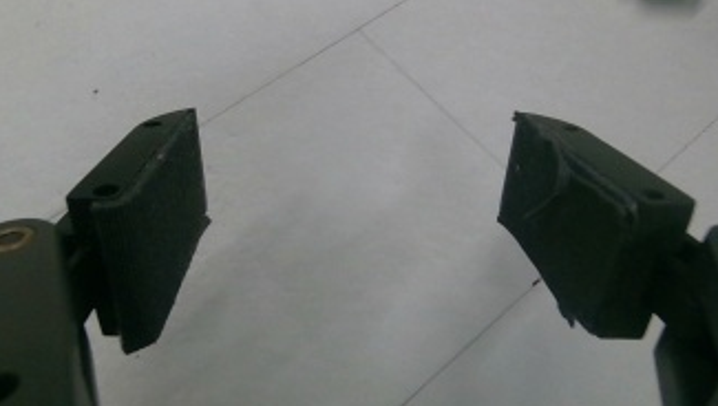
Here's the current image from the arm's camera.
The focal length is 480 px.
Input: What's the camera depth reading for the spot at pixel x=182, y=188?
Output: 9 centimetres
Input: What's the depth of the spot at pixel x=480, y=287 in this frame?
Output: 12 centimetres
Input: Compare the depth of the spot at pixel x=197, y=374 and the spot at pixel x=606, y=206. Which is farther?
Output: the spot at pixel x=197, y=374
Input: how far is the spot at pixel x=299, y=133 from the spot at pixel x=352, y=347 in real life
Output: 6 centimetres
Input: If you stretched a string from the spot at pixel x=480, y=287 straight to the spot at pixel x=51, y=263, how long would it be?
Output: 9 centimetres
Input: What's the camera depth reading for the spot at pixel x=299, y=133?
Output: 14 centimetres
